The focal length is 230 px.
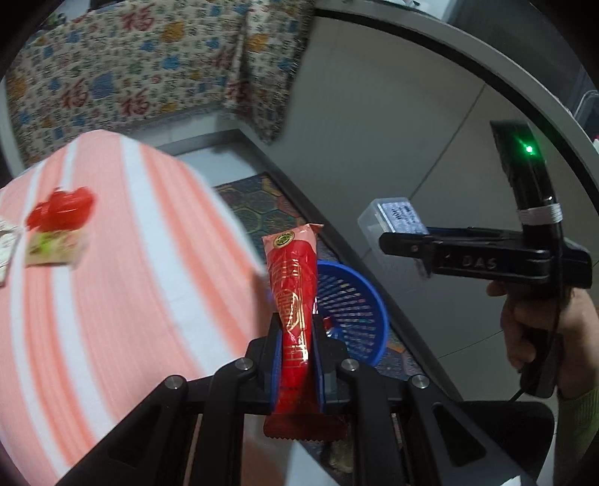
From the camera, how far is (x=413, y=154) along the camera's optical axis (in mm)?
431

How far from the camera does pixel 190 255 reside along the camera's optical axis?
7.32 inches

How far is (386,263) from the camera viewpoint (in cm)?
16.7

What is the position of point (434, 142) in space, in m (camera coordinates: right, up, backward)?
(0.297, 0.245, -0.377)

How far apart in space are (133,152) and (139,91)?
637 mm

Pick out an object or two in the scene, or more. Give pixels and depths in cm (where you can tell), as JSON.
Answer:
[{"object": "flowery cloth", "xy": [142, 67]}, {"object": "long red snack wrapper", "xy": [294, 299], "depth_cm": 11.3}, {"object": "blue plastic basket", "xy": [352, 310], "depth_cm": 53.8}, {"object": "crumpled red plastic bag", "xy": [61, 209]}, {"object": "round table", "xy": [123, 269], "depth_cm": 16.0}]

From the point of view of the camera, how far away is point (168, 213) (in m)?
0.201

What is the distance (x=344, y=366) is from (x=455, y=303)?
0.563 m

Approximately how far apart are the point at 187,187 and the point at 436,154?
1.556 feet

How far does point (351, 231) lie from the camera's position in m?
0.693

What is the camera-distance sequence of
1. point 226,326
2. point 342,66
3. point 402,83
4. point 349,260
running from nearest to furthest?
point 226,326, point 402,83, point 342,66, point 349,260

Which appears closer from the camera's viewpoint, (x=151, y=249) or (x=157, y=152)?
(x=151, y=249)

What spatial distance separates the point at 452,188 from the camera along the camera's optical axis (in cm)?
38.8

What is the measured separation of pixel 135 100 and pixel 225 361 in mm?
937

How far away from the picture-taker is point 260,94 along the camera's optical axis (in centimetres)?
67.3

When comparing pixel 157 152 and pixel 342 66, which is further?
pixel 342 66

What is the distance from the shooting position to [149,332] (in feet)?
0.469

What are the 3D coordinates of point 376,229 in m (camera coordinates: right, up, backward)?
(0.067, 0.023, -0.179)
